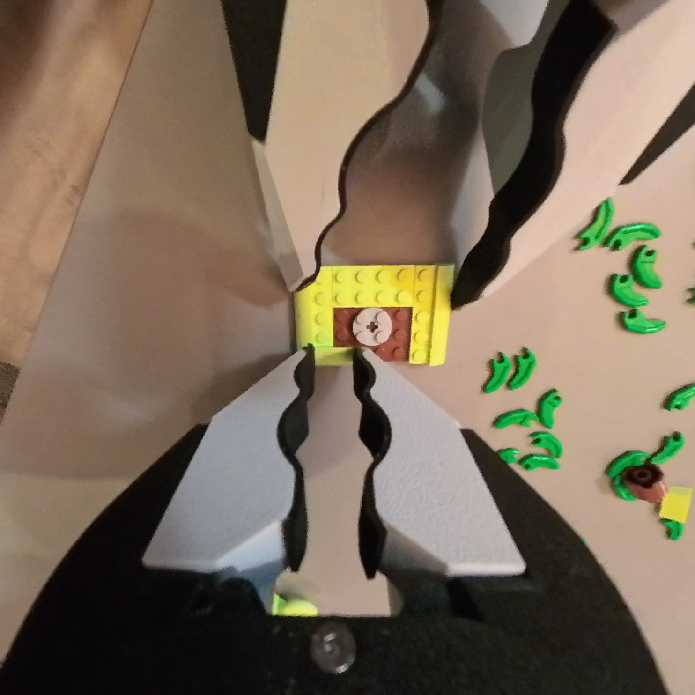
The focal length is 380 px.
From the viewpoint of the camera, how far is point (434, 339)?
0.16 meters

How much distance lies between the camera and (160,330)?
162mm

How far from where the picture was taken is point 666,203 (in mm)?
152

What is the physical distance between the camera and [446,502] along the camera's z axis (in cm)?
7.2

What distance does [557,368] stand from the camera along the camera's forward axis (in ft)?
0.56

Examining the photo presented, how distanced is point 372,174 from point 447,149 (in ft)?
0.09

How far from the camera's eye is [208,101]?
5.52 inches

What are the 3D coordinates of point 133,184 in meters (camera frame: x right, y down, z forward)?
(-0.080, -0.060, 0.147)

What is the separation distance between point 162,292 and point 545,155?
0.460 ft

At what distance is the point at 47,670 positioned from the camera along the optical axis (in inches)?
1.77

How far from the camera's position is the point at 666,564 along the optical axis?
203 mm

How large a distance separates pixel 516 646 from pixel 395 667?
1.7 cm

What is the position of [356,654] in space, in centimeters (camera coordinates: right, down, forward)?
(0.1, 4.1, 4.6)

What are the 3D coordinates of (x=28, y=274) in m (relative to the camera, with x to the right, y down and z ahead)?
(-0.160, -0.035, 0.189)

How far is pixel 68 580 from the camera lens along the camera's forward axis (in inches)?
2.20

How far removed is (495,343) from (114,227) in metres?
0.16

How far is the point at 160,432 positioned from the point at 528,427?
0.17 metres

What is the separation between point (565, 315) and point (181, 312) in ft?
0.53
